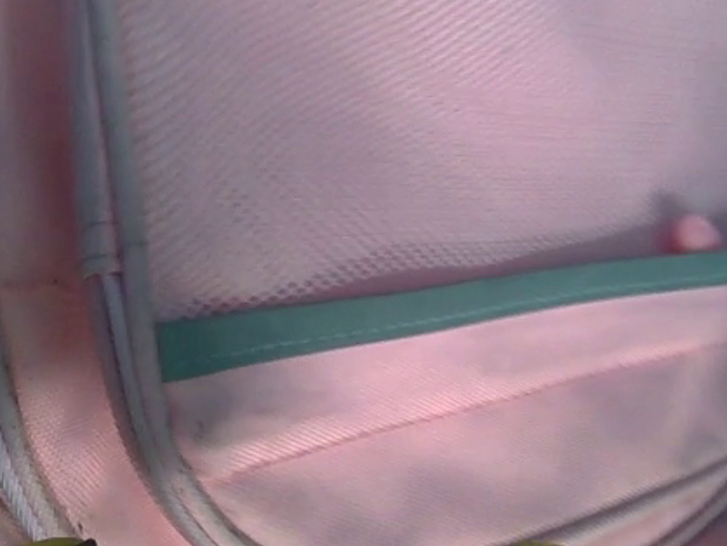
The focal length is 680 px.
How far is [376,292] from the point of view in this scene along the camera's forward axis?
135 mm

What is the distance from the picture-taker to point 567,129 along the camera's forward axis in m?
0.17

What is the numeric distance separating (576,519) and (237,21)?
0.13m

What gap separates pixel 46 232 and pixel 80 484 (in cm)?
4.5

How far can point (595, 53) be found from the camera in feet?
0.58

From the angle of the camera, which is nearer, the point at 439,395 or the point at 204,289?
the point at 204,289

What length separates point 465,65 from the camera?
15.0 cm

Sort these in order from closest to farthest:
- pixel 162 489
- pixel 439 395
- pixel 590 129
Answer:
pixel 162 489, pixel 439 395, pixel 590 129

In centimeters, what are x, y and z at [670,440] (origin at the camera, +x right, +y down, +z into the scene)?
(7.9, 4.4, 18.1)

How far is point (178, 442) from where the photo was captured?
106mm

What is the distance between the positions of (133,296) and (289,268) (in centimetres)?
2.9

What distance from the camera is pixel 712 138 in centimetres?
20.3

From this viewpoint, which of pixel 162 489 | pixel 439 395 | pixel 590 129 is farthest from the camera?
pixel 590 129

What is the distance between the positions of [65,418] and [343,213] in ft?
0.20

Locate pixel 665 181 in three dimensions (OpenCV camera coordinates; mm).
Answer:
(79, -24, 191)

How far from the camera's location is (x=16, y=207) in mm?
105

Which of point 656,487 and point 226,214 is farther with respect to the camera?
point 656,487

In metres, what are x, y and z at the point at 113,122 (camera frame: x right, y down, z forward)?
(-0.038, -0.023, 0.102)

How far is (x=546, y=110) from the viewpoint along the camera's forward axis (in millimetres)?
168

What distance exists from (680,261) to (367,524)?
0.11 metres

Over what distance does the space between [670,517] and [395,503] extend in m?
0.10

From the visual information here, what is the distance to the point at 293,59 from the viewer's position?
123 mm
